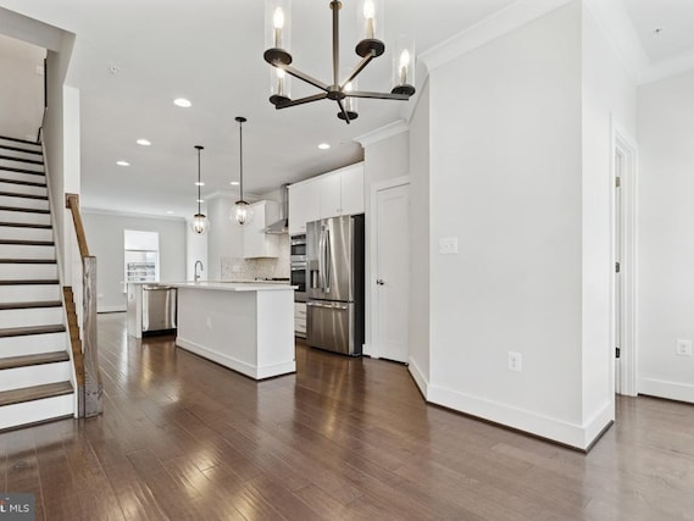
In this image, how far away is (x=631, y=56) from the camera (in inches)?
113

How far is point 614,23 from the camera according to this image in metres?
2.50

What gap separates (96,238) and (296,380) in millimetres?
8566

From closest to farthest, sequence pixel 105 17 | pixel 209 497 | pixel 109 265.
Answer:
pixel 209 497, pixel 105 17, pixel 109 265

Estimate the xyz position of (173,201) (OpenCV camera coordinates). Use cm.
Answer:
(-408, -138, 855)

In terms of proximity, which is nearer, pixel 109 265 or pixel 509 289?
pixel 509 289

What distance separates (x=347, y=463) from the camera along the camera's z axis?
80.2 inches

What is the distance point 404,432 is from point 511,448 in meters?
0.64

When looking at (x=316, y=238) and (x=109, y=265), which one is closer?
(x=316, y=238)

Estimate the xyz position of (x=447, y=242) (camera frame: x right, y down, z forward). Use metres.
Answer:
(0.78, -0.14, 2.88)

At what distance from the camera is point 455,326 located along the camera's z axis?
2.80 metres

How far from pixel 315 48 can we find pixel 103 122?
9.42ft

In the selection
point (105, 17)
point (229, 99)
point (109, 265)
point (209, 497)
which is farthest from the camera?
point (109, 265)

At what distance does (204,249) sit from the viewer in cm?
1031

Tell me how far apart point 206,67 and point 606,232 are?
329 cm

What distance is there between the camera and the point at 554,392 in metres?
2.31

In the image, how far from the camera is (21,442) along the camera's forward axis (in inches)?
88.0

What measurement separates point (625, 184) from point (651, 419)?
1863 mm

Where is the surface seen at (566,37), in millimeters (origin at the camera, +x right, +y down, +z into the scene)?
(1346, -1372, 2283)

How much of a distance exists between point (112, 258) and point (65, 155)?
7538 millimetres

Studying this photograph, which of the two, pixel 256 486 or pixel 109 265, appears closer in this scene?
pixel 256 486

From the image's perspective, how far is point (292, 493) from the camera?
1759 millimetres

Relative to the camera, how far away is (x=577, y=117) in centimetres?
225
